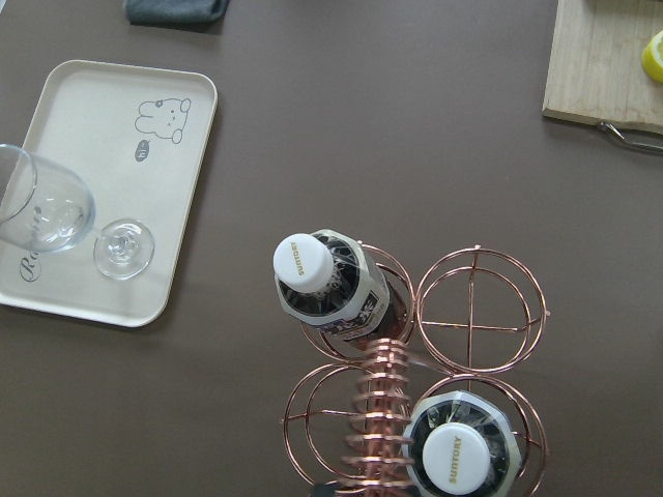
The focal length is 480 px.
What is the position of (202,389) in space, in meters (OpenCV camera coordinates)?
(-0.136, 0.146, 0.506)

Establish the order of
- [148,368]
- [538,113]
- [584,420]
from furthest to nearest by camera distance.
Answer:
1. [538,113]
2. [148,368]
3. [584,420]

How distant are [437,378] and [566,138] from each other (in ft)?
1.000

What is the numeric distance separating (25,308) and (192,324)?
0.189m

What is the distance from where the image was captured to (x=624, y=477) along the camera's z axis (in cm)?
45.5

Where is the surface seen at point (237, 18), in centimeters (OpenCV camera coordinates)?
(-12.1, -29.9, 61.6)

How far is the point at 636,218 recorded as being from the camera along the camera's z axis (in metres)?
0.514

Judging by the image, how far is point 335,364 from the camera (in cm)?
49.7

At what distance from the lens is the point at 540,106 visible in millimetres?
554

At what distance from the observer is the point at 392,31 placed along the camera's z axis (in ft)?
1.950

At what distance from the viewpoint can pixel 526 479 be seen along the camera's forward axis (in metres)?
0.462

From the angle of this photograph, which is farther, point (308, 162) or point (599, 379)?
point (308, 162)

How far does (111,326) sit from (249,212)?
0.643 ft

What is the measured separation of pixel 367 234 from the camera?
53.3cm

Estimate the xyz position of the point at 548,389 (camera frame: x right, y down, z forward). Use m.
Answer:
(0.216, 0.138, 0.480)

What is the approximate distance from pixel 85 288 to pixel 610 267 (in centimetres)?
57.0

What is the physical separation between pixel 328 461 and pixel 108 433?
23.2cm

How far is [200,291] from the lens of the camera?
532 mm

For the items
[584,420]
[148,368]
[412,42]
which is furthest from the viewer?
[412,42]

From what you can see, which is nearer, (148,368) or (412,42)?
(148,368)

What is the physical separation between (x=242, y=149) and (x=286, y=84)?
0.098 m

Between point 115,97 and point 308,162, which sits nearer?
point 308,162

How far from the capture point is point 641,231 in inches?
20.07
